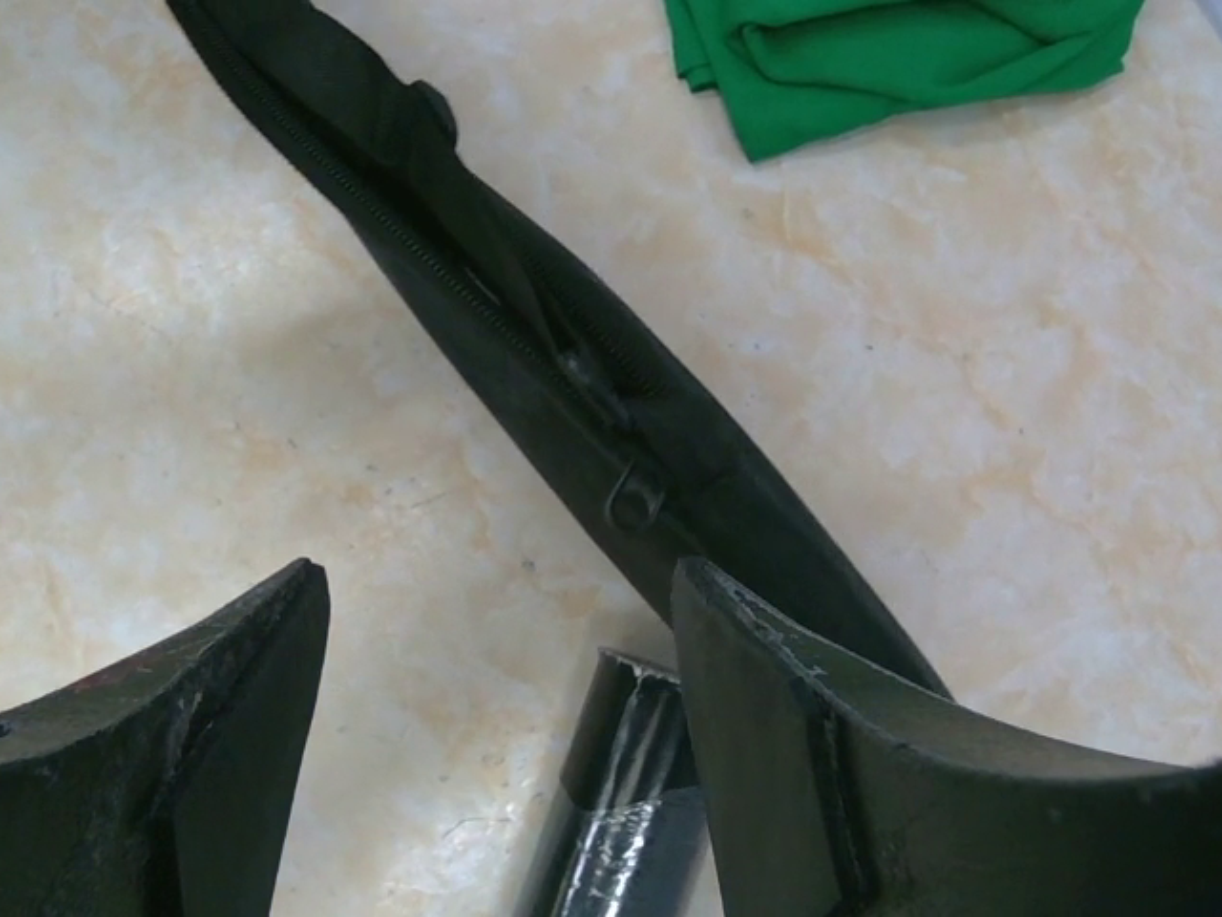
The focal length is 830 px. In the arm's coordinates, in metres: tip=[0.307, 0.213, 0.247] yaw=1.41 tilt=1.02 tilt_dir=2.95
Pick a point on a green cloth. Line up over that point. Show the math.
Green cloth: pixel (816, 65)
Where the gripper would land: (485, 585)
Gap right in the image ≈ 0.153 m
Gap up in the image ≈ 0.241 m
Image right, in the arm's axes = (cos(yaw), sin(yaw)) = (cos(1.41), sin(1.41)) = (0.160, 0.987)
Image up, in the arm's axes = (-sin(yaw), cos(yaw)) = (-0.987, 0.160)
Move = gap right × image right + gap up × image up = 0.153 × (0.160, 0.987) + 0.241 × (-0.987, 0.160) = (-0.213, 0.190) m
New position = tip + move = (0.307, 0.213) + (-0.213, 0.190) = (0.094, 0.403) m
Distance to move = √((-0.213)² + 0.190²) = 0.285 m
Lined up to begin with (within 0.02 m)? 0.285 ≥ 0.02, so no
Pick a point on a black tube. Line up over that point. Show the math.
Black tube: pixel (625, 830)
Where the gripper would land: (485, 585)
Gap right in the image ≈ 0.053 m
Gap up in the image ≈ -0.093 m
Image right, in the arm's axes = (cos(yaw), sin(yaw)) = (cos(1.41), sin(1.41)) = (0.160, 0.987)
Image up, in the arm's axes = (-sin(yaw), cos(yaw)) = (-0.987, 0.160)
Move = gap right × image right + gap up × image up = 0.053 × (0.160, 0.987) + (-0.093) × (-0.987, 0.160) = (0.100, 0.037) m
New position = tip + move = (0.307, 0.213) + (0.100, 0.037) = (0.407, 0.250) m
Distance to move = √(0.100² + 0.037²) = 0.107 m
Lined up to begin with (within 0.02 m)? 0.107 ≥ 0.02, so no
